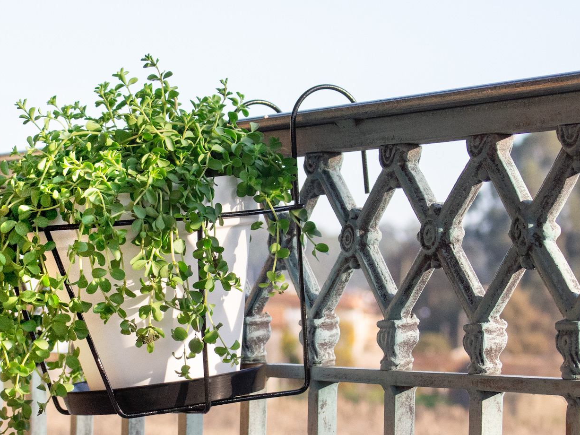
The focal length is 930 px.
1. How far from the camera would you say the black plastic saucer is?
roughly 794 millimetres
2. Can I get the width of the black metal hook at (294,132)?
roughly 69 millimetres
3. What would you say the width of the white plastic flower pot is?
roughly 180 millimetres
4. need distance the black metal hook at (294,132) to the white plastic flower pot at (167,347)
roughly 230 millimetres
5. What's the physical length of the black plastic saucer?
roughly 173 millimetres
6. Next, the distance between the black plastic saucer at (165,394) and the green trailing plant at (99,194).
roughly 187 millimetres
